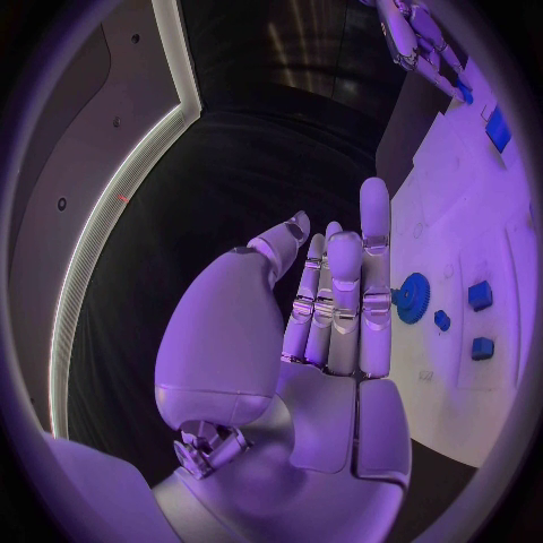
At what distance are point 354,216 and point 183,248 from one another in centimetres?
95.2

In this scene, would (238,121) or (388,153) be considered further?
(238,121)

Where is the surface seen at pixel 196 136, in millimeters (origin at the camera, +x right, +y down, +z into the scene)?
(-754, -1062, 1167)

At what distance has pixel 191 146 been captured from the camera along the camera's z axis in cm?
111.7

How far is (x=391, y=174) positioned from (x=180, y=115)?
1972 mm

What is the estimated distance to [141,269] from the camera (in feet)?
2.603

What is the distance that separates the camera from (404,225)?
0.246 metres

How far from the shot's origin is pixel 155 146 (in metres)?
1.153

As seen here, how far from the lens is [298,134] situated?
97.5cm

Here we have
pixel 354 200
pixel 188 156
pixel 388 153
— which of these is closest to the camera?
pixel 388 153

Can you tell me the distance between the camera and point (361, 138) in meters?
0.895

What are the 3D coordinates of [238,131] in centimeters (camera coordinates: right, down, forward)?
(-29.8, -94.3, 106.9)

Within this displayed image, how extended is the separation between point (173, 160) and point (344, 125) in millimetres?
1482

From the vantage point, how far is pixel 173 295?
0.718 m

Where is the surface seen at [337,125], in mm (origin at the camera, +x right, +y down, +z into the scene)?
(494, -913, 924)

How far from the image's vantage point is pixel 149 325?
0.687 metres

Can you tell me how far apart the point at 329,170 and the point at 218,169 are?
738mm

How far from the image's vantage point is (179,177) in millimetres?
997

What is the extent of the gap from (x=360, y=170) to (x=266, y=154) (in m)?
0.632

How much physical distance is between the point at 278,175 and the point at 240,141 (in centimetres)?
47.3

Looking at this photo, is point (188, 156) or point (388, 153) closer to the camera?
point (388, 153)

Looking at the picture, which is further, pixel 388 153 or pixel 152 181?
pixel 152 181

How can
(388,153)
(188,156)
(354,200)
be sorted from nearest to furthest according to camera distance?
(388,153)
(354,200)
(188,156)
